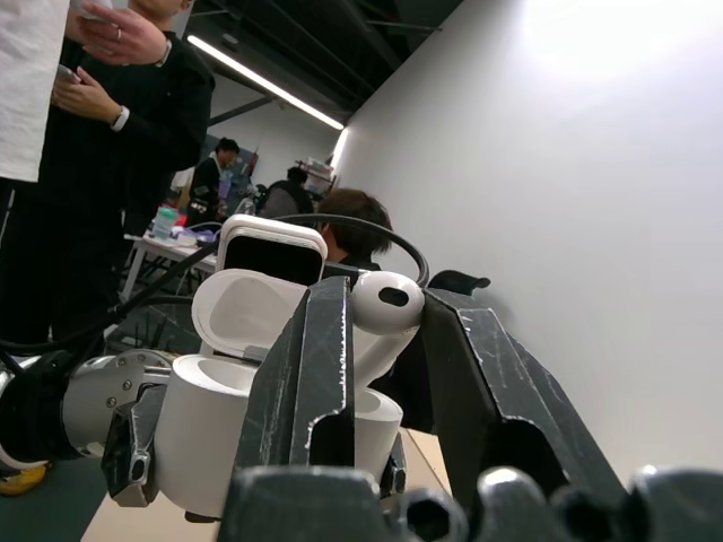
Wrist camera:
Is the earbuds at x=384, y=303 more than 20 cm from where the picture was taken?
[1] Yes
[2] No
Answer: 2
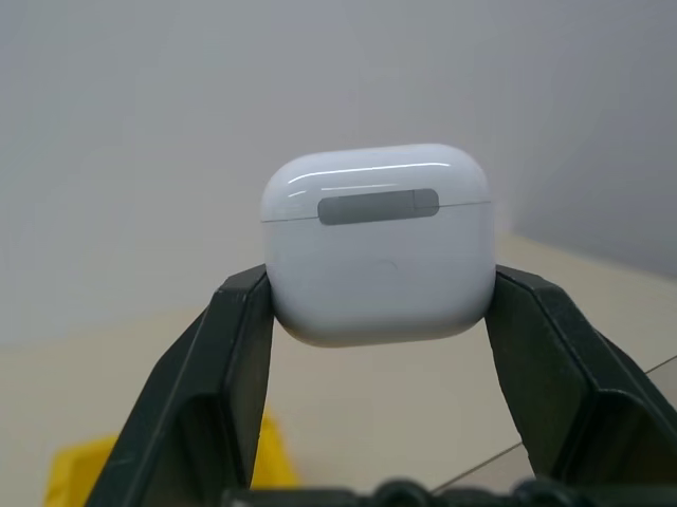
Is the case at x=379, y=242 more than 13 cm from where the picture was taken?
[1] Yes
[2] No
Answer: 2
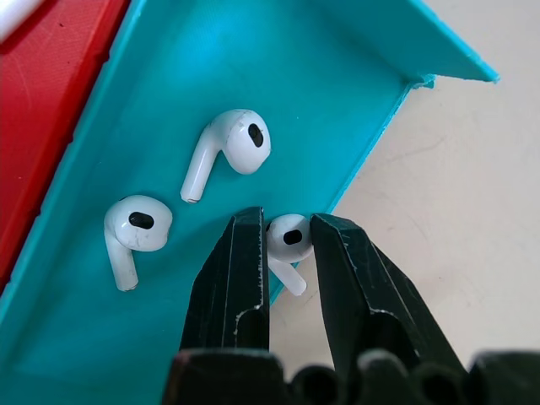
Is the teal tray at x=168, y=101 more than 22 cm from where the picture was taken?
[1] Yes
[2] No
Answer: 2
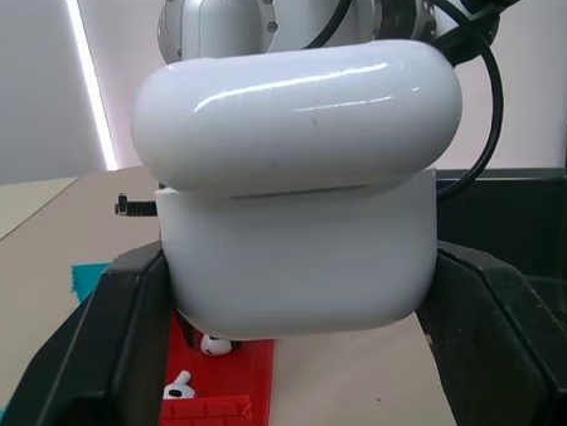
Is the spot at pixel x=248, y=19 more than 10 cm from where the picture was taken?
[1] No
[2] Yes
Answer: 2
